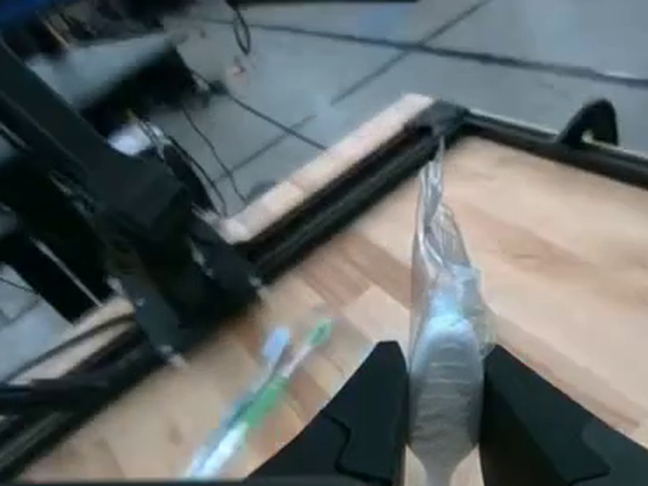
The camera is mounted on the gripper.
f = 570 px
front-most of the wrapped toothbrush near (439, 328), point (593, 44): The wrapped toothbrush near (439, 328)
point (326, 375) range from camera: 18.8 in
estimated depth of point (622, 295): 16.0 in
